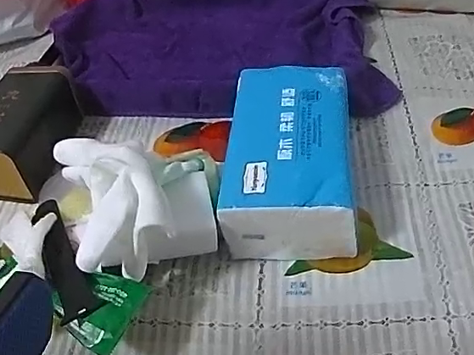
**Question:** Width across the blue tissue pack, please. Reply in plain English.
**Answer:** Width-wise, the blue tissue pack comes in at 8.5cm.

**Question:** Find the real distance, not the image one, between the purple towel at (167, 51) and the blue tissue pack at (285, 203). Reply in plain English.
**Answer:** The distance of the purple towel at (167, 51) from the blue tissue pack at (285, 203) is about 31.0cm.

**Question:** Of the two, the blue tissue pack and the purple towel at (167, 51), which is closest to the camera? Reply in plain English.
**Answer:** Looking at the blue tissue pack and the purple towel at (167, 51), what sits nearer the lens is the blue tissue pack.

